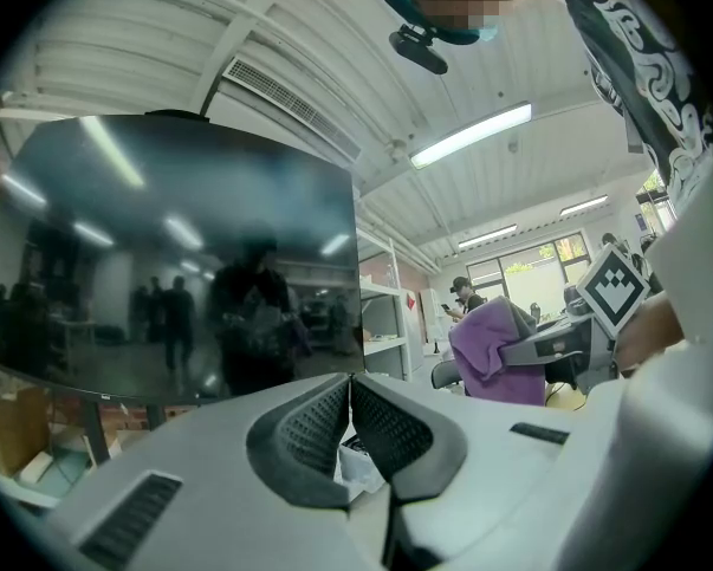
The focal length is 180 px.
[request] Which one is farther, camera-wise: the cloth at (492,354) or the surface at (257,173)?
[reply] The surface at (257,173) is further.
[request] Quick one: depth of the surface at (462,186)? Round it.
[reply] 241 centimeters from the camera.
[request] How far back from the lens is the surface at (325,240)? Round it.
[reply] The camera is 54 centimeters from the surface at (325,240).
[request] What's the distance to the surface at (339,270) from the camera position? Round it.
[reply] Somewhere near 55 centimeters.
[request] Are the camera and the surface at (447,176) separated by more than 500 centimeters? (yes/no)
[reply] No
